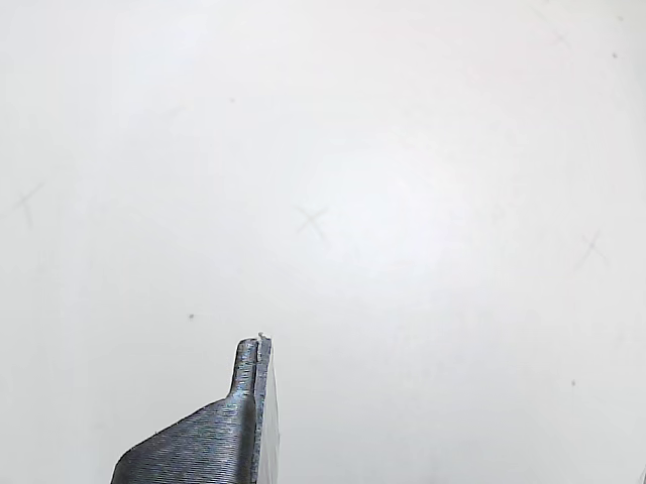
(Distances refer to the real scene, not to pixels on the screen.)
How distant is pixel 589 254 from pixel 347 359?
14.2 cm

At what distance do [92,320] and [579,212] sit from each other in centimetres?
25.6

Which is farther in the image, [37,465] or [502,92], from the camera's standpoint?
[502,92]

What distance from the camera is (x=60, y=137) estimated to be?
336 mm

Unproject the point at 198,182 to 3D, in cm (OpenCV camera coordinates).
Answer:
(-7.0, -3.1, 33.6)

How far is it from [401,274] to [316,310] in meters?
0.04

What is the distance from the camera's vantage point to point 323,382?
30.7cm

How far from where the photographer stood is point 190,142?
0.34 m

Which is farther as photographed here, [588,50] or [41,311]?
[588,50]

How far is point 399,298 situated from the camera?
1.071 ft

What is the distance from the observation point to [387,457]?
0.974ft

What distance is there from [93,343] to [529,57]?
29.5cm

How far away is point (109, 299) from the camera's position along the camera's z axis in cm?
30.7

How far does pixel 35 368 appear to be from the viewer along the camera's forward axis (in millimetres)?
289

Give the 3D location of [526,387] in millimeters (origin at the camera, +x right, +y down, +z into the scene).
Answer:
(88, 68, 317)

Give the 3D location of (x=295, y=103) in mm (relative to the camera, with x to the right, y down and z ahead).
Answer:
(-24, -75, 361)

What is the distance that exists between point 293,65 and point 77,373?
0.20 m

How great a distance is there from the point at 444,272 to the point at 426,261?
0.01m

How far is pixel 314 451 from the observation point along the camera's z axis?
29.4 centimetres

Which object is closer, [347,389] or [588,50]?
[347,389]

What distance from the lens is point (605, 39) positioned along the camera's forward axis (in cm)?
41.3
